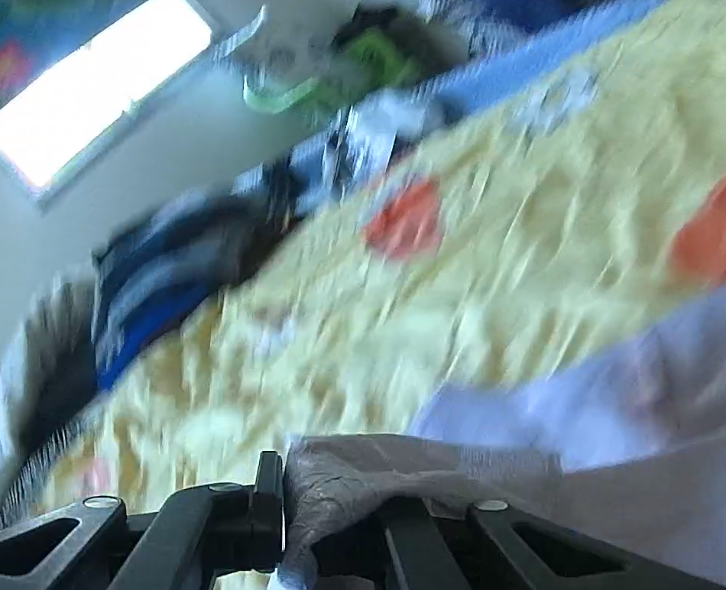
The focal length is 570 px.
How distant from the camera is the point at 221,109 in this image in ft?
7.126

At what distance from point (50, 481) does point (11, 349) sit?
467 mm

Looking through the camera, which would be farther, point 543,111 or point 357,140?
point 357,140

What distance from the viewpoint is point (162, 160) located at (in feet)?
6.657

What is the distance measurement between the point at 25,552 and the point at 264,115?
7.602 ft

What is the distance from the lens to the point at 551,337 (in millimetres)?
265

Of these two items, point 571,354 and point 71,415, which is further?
point 71,415

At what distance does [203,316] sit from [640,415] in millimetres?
492

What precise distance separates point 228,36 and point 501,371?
7.705 feet

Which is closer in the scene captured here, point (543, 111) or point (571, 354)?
point (571, 354)

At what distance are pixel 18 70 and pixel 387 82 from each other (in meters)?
1.396

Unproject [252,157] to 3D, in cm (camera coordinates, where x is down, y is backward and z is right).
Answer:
(-56.1, -222.4, -43.5)

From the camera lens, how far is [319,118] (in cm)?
195.6

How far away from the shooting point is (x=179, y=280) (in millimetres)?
611

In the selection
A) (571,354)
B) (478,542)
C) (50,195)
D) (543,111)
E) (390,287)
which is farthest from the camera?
(50,195)

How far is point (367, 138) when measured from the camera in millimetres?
713

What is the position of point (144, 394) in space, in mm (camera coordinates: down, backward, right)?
(95, -511, -209)

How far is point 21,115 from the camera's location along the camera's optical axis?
174.4 centimetres

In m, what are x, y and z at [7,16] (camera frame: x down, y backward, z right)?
(-1.100, -1.666, -1.302)

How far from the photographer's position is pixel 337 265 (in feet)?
1.658

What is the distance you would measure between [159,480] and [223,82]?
82.44 inches

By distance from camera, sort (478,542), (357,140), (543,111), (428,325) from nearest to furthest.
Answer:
(478,542) < (428,325) < (543,111) < (357,140)

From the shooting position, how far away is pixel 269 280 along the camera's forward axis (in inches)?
23.31
